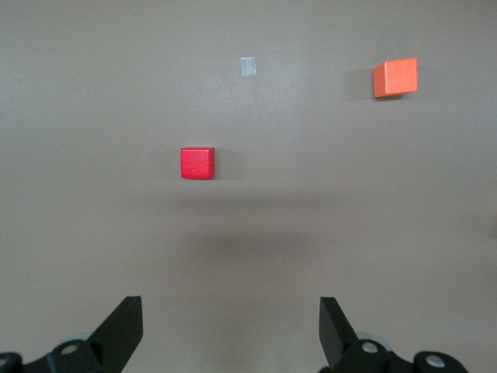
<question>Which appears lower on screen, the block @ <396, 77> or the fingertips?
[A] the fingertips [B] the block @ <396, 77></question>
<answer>A</answer>
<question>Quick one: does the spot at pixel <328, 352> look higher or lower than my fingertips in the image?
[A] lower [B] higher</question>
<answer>A</answer>
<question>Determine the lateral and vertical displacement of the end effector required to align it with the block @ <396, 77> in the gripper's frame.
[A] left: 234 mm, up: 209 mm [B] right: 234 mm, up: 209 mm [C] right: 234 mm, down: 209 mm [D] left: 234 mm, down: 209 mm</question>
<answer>B</answer>
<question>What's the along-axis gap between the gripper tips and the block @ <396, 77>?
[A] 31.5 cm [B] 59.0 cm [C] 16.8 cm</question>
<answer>A</answer>
